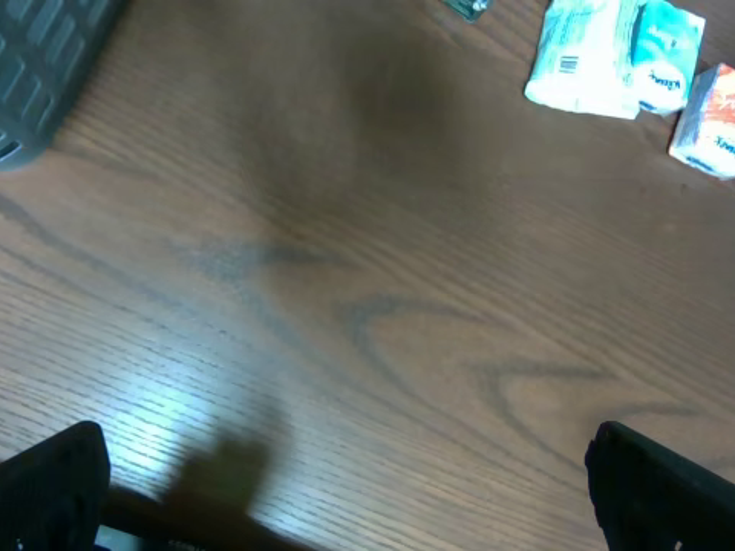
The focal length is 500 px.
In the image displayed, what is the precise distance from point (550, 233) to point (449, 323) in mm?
106

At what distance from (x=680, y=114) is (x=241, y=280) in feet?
1.232

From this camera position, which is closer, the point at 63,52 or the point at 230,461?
the point at 63,52

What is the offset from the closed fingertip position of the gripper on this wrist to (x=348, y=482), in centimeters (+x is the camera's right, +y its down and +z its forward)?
(-0.7, 10.6, 23.9)

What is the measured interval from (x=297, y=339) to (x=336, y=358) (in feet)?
0.097

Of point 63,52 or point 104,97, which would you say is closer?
point 63,52

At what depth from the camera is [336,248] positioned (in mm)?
339

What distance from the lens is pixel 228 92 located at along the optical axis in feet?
1.067

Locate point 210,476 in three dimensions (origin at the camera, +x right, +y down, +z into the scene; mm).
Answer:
(-100, 129, 311)

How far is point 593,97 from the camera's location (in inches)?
14.55

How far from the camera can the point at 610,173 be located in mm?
398

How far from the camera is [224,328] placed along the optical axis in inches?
12.52

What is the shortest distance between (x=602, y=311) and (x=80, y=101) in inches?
15.58

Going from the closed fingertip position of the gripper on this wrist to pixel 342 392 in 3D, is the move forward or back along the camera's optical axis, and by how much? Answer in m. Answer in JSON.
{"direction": "forward", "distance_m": 0.241}

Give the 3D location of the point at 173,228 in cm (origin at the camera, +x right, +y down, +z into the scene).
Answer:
(-12.4, -3.0, 31.3)

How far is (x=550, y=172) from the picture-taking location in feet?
1.262

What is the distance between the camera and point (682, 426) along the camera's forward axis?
1.326 feet

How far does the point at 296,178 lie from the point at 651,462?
0.288 m

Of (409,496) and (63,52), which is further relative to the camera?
(409,496)

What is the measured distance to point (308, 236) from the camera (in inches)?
13.17

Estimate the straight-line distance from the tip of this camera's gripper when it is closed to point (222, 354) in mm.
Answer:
239

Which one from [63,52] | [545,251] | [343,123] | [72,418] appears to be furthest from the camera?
[545,251]

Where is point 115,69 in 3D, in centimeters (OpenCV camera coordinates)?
(-16.1, -13.1, 30.8)

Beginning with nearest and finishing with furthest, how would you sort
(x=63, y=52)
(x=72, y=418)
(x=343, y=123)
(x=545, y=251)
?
(x=63, y=52), (x=72, y=418), (x=343, y=123), (x=545, y=251)

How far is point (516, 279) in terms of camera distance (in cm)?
37.3

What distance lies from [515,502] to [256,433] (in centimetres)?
19.5

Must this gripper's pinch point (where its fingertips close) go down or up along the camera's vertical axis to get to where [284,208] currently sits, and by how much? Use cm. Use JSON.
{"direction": "up", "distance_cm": 7.8}
